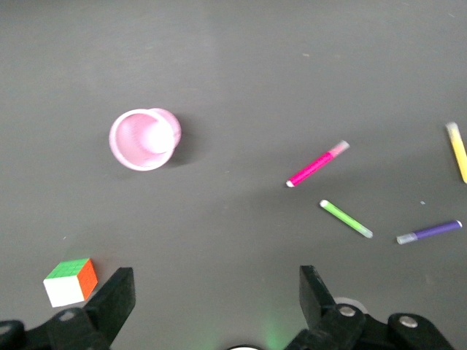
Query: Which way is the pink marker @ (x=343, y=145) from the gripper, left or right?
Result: right
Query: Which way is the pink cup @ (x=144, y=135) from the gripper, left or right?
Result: left
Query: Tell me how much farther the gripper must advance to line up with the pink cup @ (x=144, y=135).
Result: 34.7 centimeters
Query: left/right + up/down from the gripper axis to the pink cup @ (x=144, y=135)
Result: left: 15.2 centimeters and up: 10.8 centimeters
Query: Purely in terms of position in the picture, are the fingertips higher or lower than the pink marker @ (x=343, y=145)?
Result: lower
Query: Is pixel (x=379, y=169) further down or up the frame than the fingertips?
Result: up
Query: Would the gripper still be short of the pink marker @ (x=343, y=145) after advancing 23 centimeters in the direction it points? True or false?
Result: true
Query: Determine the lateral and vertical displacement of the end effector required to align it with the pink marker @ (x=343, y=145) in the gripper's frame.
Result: right: 21.3 centimeters and up: 9.1 centimeters
